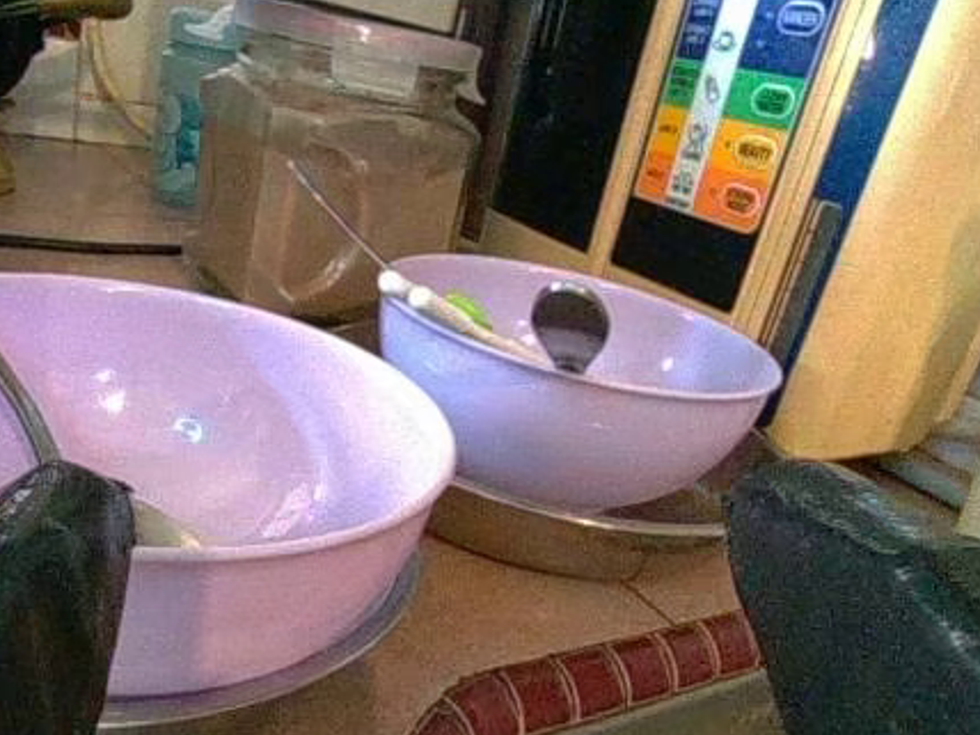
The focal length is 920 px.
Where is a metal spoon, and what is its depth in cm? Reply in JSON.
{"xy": [571, 317], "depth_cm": 23.6}
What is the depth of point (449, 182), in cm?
42.7
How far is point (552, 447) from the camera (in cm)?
27.2
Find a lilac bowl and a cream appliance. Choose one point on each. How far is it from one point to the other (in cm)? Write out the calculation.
Lilac bowl: at (621, 433), depth ≈ 27.0 cm
Cream appliance: at (825, 145), depth ≈ 32.8 cm
Difference in the image plane ≈ 13.7 cm
Depth difference = 32.8 - 27.0 = 5.8 cm
Total distance = √(difference in the image plane² + depth difference²) = √(13.7² + 5.8²) = 14.9 cm
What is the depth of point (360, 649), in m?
0.180
